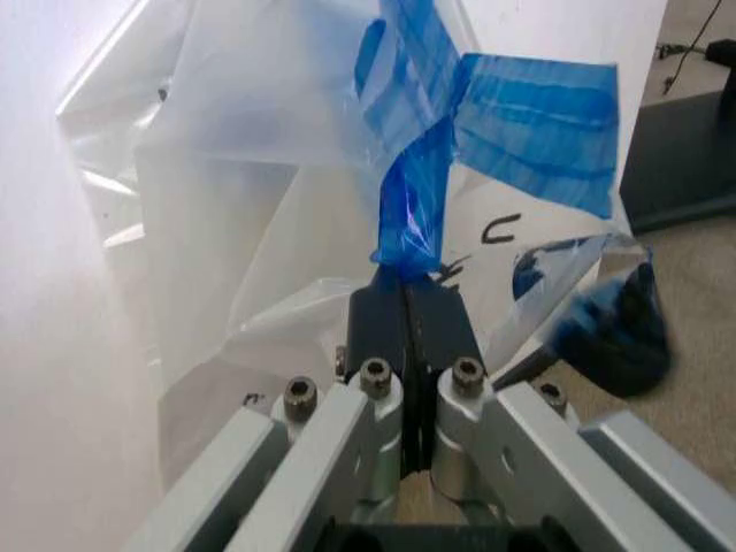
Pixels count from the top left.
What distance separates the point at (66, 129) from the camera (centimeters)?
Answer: 23.7
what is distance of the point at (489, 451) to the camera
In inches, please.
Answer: 3.2
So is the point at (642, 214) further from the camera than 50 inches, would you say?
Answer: no
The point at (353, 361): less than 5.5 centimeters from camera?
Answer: no
